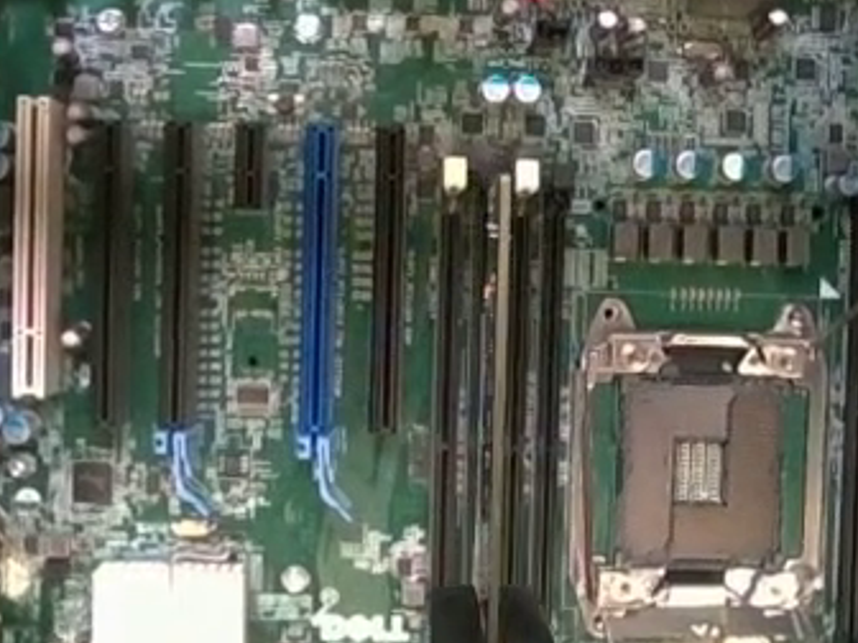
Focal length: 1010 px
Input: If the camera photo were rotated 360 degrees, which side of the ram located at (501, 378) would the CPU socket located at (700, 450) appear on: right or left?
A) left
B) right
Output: B
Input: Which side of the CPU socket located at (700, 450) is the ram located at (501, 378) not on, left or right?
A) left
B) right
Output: B
